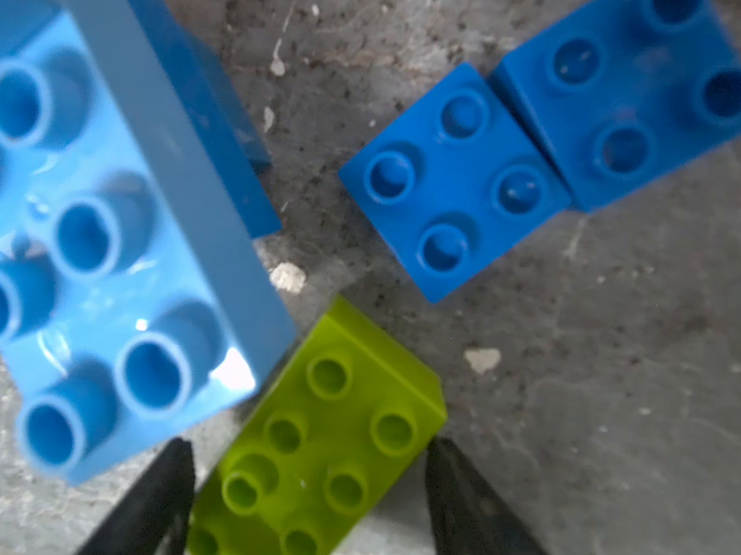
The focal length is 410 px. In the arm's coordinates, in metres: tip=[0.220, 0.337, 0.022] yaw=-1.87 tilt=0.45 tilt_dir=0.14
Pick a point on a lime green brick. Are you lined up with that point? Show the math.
Lime green brick: pixel (351, 413)
Going straight down, the gripper lands at: (320, 457)
Error right in the picture ≈ 0.009 m
Error up in the picture ≈ 0.016 m
Picture right, in the arm's axes = (cos(yaw), sin(yaw)) = (cos(-1.87), sin(-1.87)) = (-0.295, -0.956)
Picture up, in the arm's axes = (-sin(yaw), cos(yaw)) = (0.956, -0.295)
Move = error right * picture right + error up * picture up = 0.009 * (-0.295, -0.956) + 0.016 * (0.956, -0.295) = (0.013, -0.013) m
New position = tip + move = (0.220, 0.337) + (0.013, -0.013) = (0.233, 0.324) m
Length of the move = sqrt(0.013^2 + (-0.013)^2) = 0.018 m
Lined up (within 0.02 m)? 0.018 < 0.02, so yes
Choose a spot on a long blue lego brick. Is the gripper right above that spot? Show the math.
Long blue lego brick: pixel (629, 90)
Going straight down, the gripper lands at: (320, 457)
Error right in the picture ≈ 0.055 m
Error up in the picture ≈ 0.075 m
Picture right, in the arm's axes = (cos(yaw), sin(yaw)) = (cos(-1.87), sin(-1.87)) = (-0.295, -0.956)
Picture up, in the arm's axes = (-sin(yaw), cos(yaw)) = (0.956, -0.295)
Move = error right * picture right + error up * picture up = 0.055 * (-0.295, -0.956) + 0.075 * (0.956, -0.295) = (0.055, -0.075) m
New position = tip + move = (0.220, 0.337) + (0.055, -0.075) = (0.275, 0.262) m
Length of the move = sqrt(0.055^2 + (-0.075)^2) = 0.093 m
Lined up (within 0.02 m)? 0.093 >= 0.02, so no
